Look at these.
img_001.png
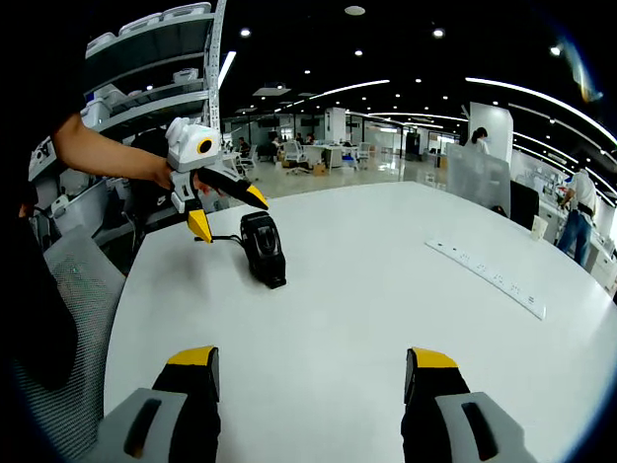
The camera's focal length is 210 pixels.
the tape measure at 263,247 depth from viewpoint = 28 cm
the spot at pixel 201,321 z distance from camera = 22 cm
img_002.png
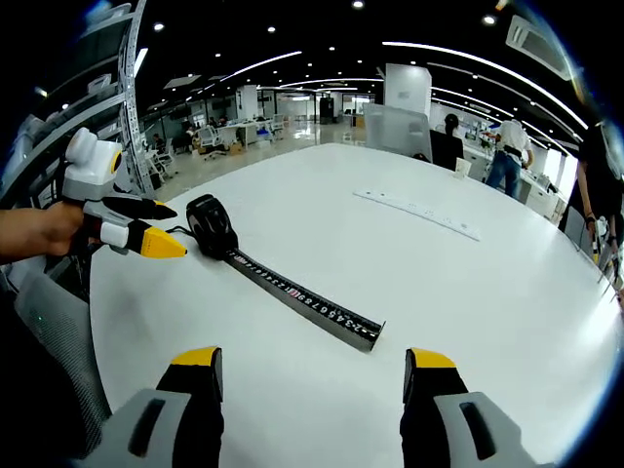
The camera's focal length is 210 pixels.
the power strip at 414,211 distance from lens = 38 cm
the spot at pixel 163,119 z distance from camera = 374 cm
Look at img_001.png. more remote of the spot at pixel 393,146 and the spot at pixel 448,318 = The spot at pixel 393,146
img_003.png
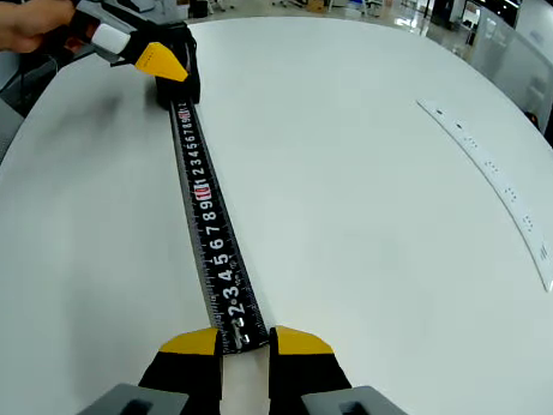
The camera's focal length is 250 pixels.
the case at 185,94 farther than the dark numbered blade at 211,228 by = 8 cm
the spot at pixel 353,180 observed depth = 19 cm
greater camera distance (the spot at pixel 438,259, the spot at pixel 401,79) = The spot at pixel 401,79
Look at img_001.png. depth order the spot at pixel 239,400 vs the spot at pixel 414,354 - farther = The spot at pixel 239,400
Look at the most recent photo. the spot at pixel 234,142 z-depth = 21 cm
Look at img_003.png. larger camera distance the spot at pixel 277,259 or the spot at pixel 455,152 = The spot at pixel 455,152
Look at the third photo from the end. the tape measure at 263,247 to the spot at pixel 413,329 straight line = 22 cm
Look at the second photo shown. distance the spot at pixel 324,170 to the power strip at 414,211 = 30 cm
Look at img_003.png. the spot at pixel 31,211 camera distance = 15 cm
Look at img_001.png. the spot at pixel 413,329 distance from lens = 20 cm
